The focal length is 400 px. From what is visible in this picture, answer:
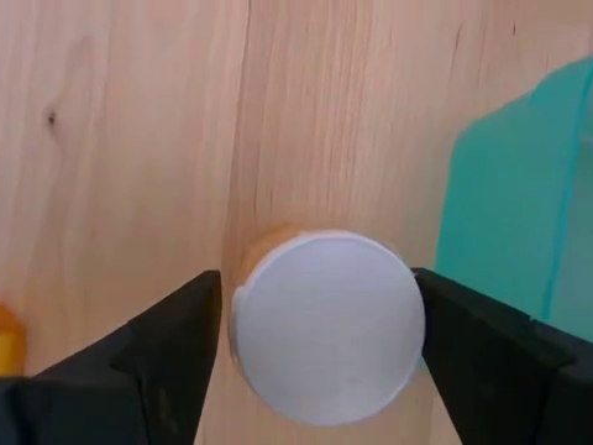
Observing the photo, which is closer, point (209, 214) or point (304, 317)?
point (304, 317)

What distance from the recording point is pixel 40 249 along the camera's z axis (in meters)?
0.138

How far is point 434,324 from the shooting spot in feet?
0.295

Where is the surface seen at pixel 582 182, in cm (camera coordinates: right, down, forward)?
(12.2, -1.7, 17.3)

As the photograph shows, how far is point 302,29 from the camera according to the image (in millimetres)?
149

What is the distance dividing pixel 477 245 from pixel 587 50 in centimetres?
10.6

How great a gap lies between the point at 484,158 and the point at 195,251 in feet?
0.357

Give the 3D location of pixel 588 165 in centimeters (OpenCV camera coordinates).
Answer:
(12.4, -2.4, 17.3)

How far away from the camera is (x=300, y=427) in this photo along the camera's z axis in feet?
0.525

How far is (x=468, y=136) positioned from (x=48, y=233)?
16.2cm

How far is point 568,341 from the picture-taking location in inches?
2.72

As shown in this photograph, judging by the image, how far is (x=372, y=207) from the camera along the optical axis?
158 mm

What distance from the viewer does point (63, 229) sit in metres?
0.139

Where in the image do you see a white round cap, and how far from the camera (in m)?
(329, 324), 0.088 m

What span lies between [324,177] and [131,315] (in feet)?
0.294

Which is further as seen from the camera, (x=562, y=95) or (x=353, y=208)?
(x=353, y=208)

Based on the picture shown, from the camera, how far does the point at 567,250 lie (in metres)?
0.174

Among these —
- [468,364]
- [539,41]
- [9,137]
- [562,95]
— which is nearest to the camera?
[468,364]
